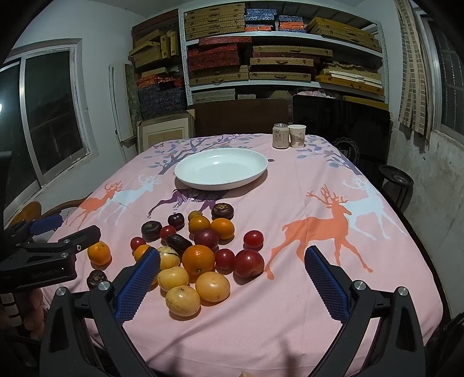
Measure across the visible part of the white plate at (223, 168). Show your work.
Real size ≈ 24.8 cm
Edge pixels: (174, 172), (267, 166)
Size in the image = √((267 − 174)² + (172 − 166)²) = 93 px
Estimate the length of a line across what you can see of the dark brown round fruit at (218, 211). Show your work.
Real size ≈ 4.2 cm
Edge pixels: (211, 211), (233, 211)
Size in the image = 233 − 211 = 22 px
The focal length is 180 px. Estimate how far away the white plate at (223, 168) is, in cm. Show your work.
Depth = focal length × real size ÷ size in the image = 180 × 24.8 ÷ 93 = 48.0 cm
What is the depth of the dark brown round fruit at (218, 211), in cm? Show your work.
Depth = focal length × real size ÷ size in the image = 180 × 4.2 ÷ 22 = 34.4 cm
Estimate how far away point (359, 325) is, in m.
0.040
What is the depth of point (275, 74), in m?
1.202
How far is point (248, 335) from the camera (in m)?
0.155
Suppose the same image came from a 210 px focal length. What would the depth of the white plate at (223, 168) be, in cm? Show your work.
Depth = focal length × real size ÷ size in the image = 210 × 24.8 ÷ 93 = 56.0 cm
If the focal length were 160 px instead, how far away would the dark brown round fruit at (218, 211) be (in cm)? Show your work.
Depth = focal length × real size ÷ size in the image = 160 × 4.2 ÷ 22 = 30.5 cm
